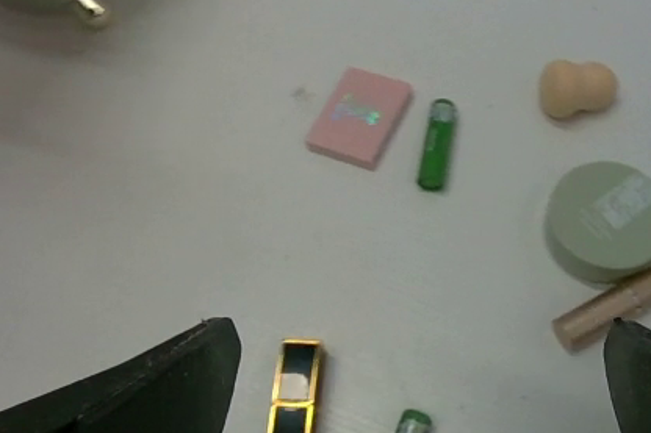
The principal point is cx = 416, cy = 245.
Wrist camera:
How is the pink square positioned relative to the gripper's fingertips? Answer with x, y, z in inches, where the camera axes are x forward, y left, z up.
(11.2, 1.8, 4.0)
